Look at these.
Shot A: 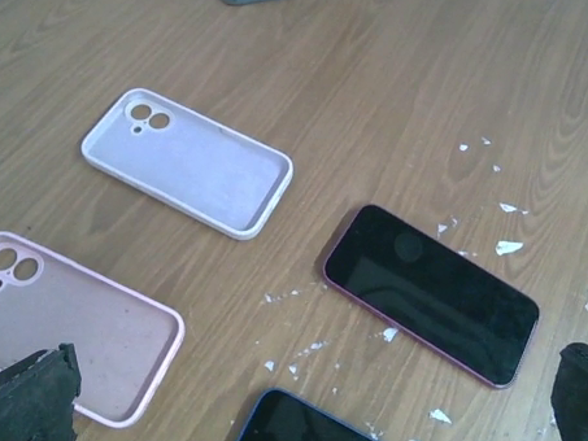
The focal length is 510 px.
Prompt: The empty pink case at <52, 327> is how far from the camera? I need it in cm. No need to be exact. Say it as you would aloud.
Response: thirty-three centimetres

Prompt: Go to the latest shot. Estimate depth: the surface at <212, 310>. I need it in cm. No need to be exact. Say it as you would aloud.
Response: thirty-four centimetres

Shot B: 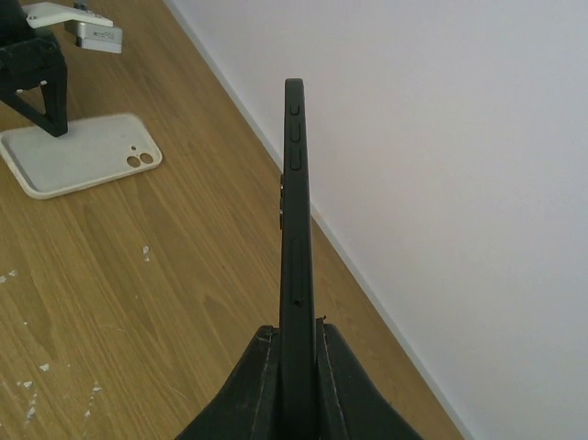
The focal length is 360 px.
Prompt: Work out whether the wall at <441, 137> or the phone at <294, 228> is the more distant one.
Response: the wall

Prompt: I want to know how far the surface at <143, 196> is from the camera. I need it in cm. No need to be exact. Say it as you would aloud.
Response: forty-two centimetres

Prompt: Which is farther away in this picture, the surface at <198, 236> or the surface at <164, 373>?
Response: the surface at <198, 236>

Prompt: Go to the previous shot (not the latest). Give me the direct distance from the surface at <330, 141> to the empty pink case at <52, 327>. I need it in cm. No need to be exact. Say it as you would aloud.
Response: twenty-four centimetres

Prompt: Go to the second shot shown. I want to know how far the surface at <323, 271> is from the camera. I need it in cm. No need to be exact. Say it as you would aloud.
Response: fifty-two centimetres

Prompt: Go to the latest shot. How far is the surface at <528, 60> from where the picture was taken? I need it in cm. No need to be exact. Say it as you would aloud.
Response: thirty-six centimetres

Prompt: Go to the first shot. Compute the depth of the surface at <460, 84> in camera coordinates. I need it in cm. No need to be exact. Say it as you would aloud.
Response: forty-five centimetres

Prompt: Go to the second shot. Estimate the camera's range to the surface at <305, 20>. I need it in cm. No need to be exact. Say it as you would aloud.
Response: fifty centimetres

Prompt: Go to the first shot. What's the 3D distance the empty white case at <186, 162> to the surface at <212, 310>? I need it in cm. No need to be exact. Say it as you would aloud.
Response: twelve centimetres

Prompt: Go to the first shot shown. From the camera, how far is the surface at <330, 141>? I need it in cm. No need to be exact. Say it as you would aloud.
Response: forty-one centimetres

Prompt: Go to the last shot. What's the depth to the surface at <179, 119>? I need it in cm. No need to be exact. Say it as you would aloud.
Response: fifty-one centimetres

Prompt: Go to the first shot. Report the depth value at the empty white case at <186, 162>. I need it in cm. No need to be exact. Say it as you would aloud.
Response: thirty-nine centimetres

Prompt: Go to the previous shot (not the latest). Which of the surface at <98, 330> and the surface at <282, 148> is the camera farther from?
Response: the surface at <282, 148>

